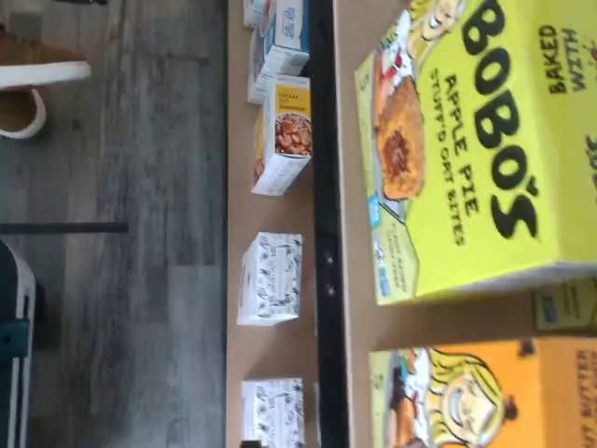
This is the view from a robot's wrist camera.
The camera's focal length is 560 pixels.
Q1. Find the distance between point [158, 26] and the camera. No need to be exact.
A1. 1136 mm.

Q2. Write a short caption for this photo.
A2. Boxed snacks and small cartons on shelves

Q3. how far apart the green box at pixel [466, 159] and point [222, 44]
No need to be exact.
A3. 1008 mm.

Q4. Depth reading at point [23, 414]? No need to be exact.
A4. 681 mm.

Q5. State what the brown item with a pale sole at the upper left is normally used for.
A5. Wearing on a foot

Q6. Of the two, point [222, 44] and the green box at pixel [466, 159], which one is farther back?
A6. Point [222, 44].

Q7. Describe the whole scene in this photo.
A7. Packaged goods sit on brown shelf surfaces, seen at a sideways angle. Large yellow-green and orange Bobo's-style snack boxes are on the right, while smaller boxes, including white patterned ones, form a line in the middle. Grey wood-look flooring and part of a brown shoe with a pale sole are visible on the left.

